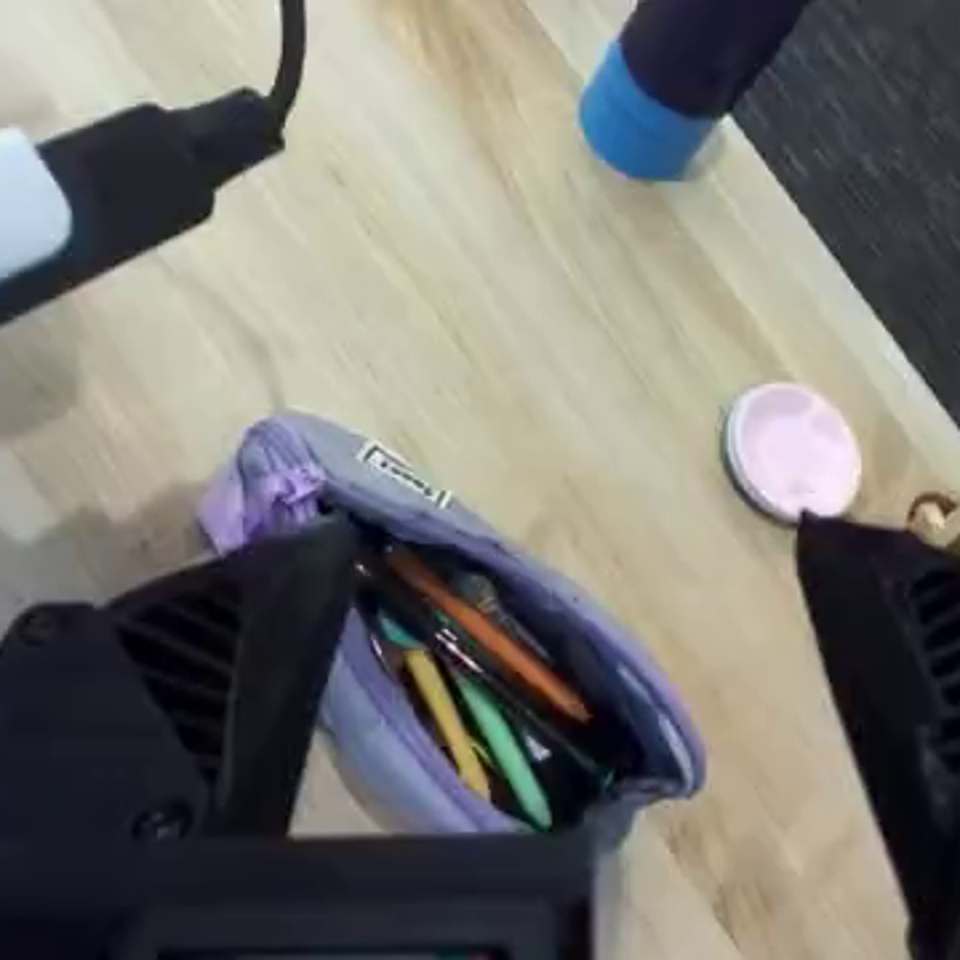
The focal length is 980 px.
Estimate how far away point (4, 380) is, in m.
0.395
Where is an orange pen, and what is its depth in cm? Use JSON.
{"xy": [494, 641], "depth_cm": 39.7}
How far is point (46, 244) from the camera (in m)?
0.189
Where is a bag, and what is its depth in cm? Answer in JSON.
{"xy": [305, 470], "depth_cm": 33.4}
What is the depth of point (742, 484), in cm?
50.9
